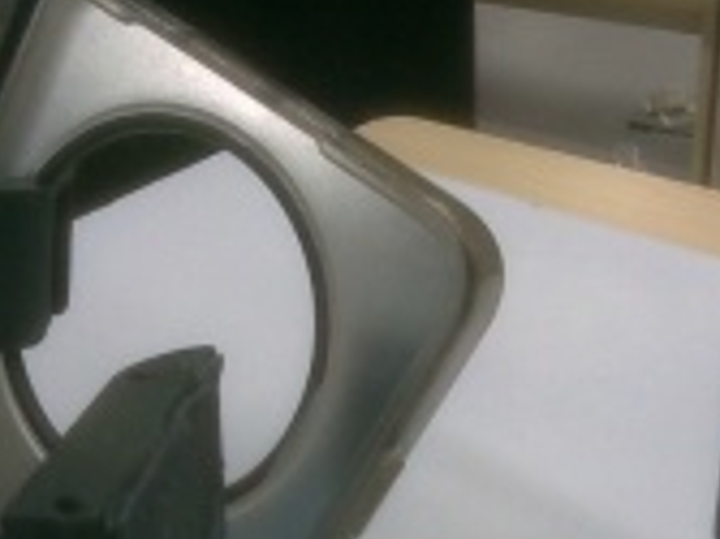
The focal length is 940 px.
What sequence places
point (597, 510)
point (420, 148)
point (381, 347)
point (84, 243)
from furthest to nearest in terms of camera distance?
1. point (420, 148)
2. point (84, 243)
3. point (597, 510)
4. point (381, 347)

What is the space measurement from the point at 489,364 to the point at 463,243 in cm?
25.3

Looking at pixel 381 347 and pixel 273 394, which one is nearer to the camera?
pixel 381 347

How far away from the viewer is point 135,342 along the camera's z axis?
39.3cm

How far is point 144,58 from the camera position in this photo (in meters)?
0.127

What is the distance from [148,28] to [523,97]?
239.0cm

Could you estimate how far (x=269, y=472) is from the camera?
0.116 meters

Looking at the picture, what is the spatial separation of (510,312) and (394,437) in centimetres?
27.9

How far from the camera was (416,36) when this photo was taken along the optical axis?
1438 mm

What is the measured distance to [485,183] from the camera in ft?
1.740

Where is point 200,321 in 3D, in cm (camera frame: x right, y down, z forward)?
(-6.8, 2.3, 40.3)

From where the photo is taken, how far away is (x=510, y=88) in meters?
2.495

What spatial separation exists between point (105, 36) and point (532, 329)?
0.265 metres

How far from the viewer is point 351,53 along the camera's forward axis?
1.453 metres

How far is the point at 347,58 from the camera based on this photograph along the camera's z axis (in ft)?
4.762

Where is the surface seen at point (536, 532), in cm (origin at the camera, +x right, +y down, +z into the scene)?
(5.3, 7.9, 27.3)

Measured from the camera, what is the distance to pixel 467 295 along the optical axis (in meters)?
0.104

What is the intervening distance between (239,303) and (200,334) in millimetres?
27

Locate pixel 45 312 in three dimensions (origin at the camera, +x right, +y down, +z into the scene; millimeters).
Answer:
(-44, 6, 134)

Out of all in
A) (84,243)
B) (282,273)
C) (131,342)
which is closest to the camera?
(131,342)

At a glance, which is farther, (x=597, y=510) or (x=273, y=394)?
(x=273, y=394)

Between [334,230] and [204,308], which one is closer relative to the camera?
[334,230]

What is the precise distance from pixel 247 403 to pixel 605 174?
0.890ft
